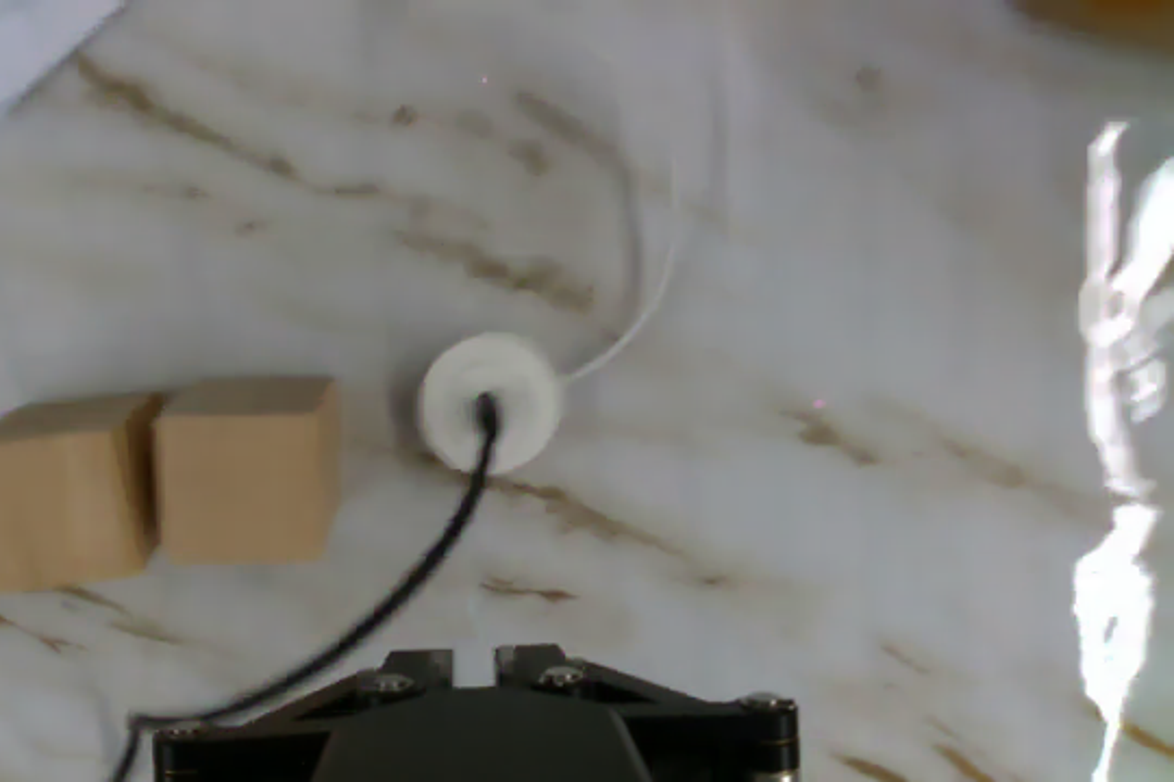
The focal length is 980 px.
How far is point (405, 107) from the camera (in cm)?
39.2
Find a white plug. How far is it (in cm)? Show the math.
Position in the image: (494, 366)
Edges: (441, 356), (538, 453)
Size in the image = √((538 - 441)² + (453 - 356)²) = 137 px
True size ≈ 5.8 cm
Distance = focal length × true size / size in the image = 980 × 5.8 / 137 = 41.5 cm
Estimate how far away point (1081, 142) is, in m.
0.402
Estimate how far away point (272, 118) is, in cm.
39.2
